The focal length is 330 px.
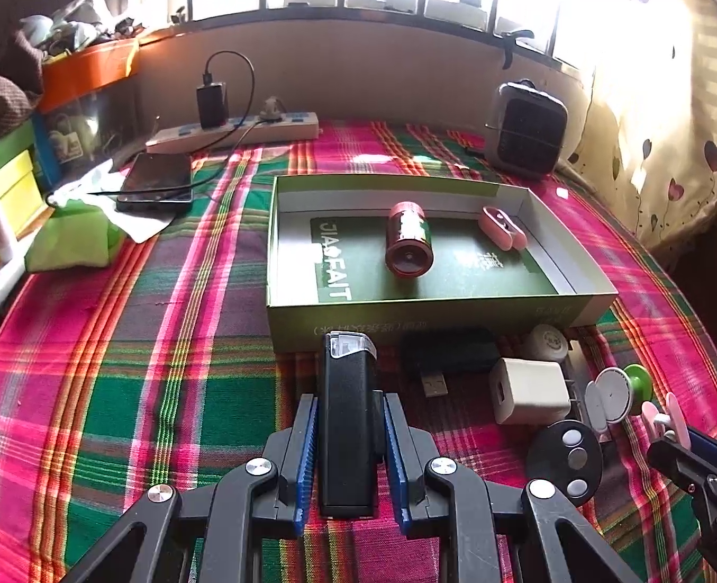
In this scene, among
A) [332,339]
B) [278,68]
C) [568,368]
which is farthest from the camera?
[278,68]

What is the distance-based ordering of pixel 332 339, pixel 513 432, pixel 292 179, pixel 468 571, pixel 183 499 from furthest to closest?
pixel 292 179, pixel 513 432, pixel 332 339, pixel 183 499, pixel 468 571

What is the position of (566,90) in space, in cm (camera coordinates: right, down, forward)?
(44.2, -43.8, 49.0)

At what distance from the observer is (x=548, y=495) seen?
58 mm

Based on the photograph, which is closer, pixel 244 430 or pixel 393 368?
pixel 244 430

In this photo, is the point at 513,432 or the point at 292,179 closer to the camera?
the point at 513,432

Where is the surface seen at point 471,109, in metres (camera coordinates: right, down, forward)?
(0.220, -0.356, 0.538)

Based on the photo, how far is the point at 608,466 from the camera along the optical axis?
0.416ft

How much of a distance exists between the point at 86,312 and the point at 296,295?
15.8cm

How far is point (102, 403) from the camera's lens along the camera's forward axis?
0.131 m

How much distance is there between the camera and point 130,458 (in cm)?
11.4

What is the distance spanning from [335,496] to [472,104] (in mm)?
658

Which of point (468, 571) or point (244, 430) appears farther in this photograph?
point (244, 430)

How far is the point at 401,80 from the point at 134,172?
46.6 cm

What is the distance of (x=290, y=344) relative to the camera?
16.2 centimetres

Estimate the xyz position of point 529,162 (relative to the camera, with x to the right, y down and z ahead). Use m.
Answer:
(0.245, -0.189, 0.398)

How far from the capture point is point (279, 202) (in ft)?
0.850

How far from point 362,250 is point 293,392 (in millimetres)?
120

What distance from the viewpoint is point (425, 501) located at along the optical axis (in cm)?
6.7

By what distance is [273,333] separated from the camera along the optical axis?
0.154 meters

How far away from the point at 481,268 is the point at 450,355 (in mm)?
102

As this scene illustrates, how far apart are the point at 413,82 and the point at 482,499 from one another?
62.5 cm

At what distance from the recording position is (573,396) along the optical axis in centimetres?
15.5
